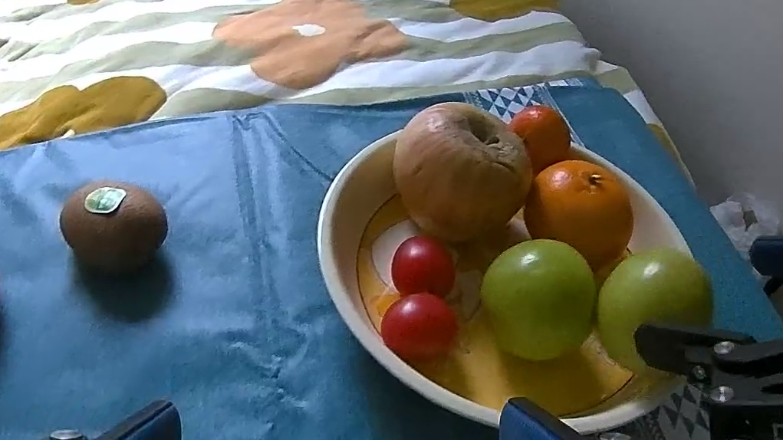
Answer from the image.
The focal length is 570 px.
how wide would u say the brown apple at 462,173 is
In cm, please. Around 7.0 centimetres.
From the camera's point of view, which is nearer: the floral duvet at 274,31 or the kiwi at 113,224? The kiwi.
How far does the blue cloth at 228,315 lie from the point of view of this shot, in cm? Around 27.7 centimetres.
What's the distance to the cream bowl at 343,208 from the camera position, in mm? Around 288 millimetres.
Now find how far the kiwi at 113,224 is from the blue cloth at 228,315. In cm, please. Around 7.4 centimetres.
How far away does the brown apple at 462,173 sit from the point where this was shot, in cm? Around 26.2 centimetres.
